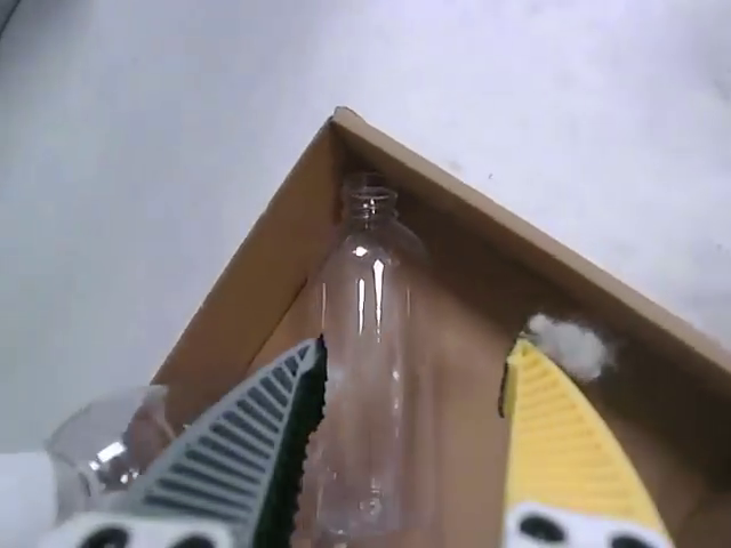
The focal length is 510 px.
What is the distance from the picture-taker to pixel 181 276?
24.0 cm

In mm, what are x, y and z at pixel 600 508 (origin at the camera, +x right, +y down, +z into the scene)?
(35, 36, 79)

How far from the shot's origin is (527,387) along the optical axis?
4.44 inches

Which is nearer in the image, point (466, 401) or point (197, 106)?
point (466, 401)

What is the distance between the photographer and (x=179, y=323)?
0.236m

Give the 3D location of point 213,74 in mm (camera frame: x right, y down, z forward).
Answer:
(-75, -98, 253)

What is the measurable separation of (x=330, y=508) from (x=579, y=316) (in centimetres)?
11.6

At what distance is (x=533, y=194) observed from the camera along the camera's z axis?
0.193 metres

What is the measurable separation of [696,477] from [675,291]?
0.060m

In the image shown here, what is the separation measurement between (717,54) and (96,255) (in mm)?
278

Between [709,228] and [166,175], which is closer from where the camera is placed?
[709,228]

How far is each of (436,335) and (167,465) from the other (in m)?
0.125

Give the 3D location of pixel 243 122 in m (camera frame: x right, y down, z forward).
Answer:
(-0.058, -0.071, 0.243)

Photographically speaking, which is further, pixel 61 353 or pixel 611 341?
pixel 61 353

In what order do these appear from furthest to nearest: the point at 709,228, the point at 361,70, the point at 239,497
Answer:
the point at 361,70 > the point at 709,228 > the point at 239,497

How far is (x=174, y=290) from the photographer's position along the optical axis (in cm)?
24.0

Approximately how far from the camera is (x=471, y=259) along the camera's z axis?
0.197 metres

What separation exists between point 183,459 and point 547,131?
17.0 centimetres

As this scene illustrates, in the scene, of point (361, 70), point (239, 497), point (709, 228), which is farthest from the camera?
point (361, 70)

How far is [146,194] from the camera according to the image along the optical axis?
0.837 feet

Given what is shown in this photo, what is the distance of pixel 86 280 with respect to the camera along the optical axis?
258 millimetres

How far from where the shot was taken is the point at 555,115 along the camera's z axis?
0.196m

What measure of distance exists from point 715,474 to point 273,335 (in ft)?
0.537
